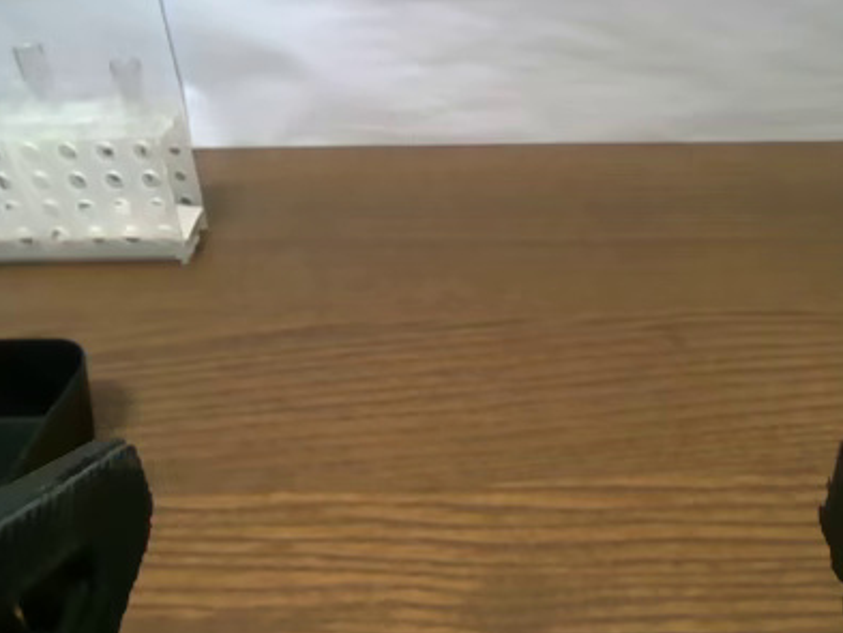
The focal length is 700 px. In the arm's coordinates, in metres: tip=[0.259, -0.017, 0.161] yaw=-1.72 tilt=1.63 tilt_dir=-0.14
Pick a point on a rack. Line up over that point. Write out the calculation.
Rack: at (33, 194)
Where the gripper would land: below the picture
Gap right in the picture ≈ -0.298 m
Gap up in the picture ≈ 0.300 m
Picture right, in the arm's axes = (cos(yaw), sin(yaw)) = (cos(-1.72), sin(-1.72)) = (-0.149, -0.989)
Picture up, in the arm's axes = (-sin(yaw), cos(yaw)) = (0.989, -0.149)
Move = gap right × picture right + gap up × picture up = -0.298 × (-0.149, -0.989) + 0.300 × (0.989, -0.149) = (0.341, 0.250) m
New position = tip + move = (0.259, -0.017) + (0.341, 0.250) = (0.600, 0.233) m
Distance to move = √(0.341² + 0.250²) = 0.423 m
Lined up before the move (within 0.02 m)? 0.423 ≥ 0.02, so no
